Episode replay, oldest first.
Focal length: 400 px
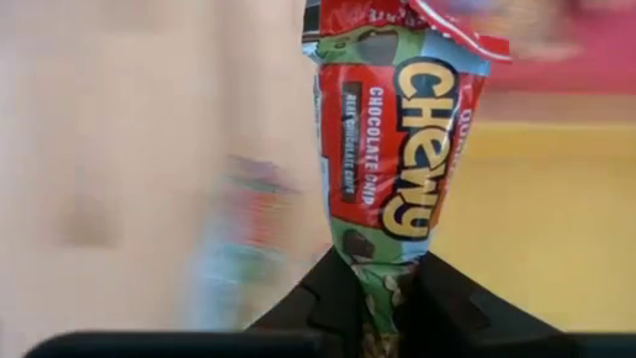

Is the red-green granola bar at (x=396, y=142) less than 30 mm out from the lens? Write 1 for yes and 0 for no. 0
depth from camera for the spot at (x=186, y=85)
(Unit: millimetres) 245 mm
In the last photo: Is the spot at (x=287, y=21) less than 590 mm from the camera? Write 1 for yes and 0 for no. 1
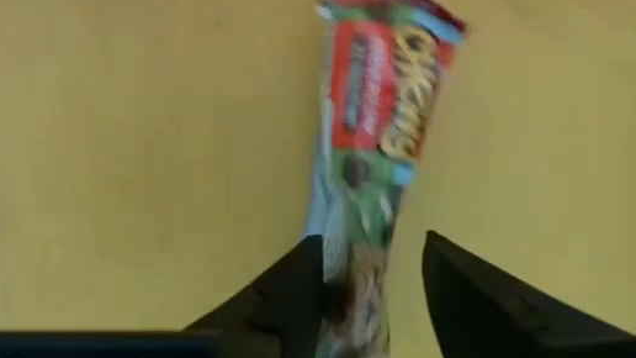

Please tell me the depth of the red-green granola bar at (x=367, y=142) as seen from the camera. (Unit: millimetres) 87 mm
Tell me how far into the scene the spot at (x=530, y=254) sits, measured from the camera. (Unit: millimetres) 140 mm
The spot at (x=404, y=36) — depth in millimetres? 87 mm
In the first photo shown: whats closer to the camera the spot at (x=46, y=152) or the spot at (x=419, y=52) the spot at (x=419, y=52)
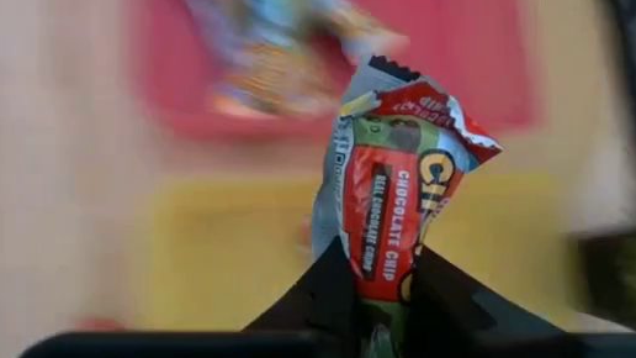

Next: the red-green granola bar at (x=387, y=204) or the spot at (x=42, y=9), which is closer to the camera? the red-green granola bar at (x=387, y=204)
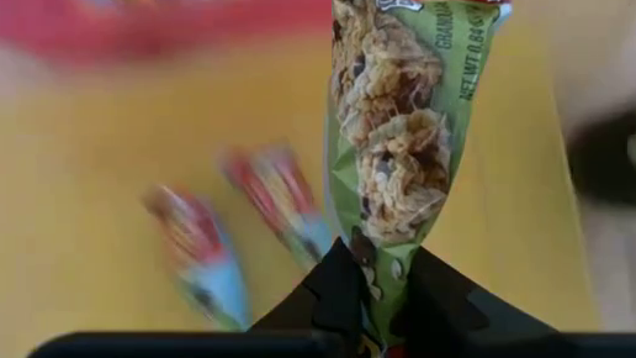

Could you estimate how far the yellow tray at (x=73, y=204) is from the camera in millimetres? 219 mm
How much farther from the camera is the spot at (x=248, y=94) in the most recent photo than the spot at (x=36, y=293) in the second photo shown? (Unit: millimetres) 91 mm
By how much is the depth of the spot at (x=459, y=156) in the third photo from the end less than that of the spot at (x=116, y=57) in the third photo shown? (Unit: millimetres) 121 mm
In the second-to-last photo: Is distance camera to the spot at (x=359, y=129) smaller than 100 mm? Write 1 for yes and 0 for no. 1
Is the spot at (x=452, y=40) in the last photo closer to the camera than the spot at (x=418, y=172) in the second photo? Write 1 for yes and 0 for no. 1
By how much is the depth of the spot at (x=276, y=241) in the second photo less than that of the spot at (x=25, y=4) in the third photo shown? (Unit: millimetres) 114 mm
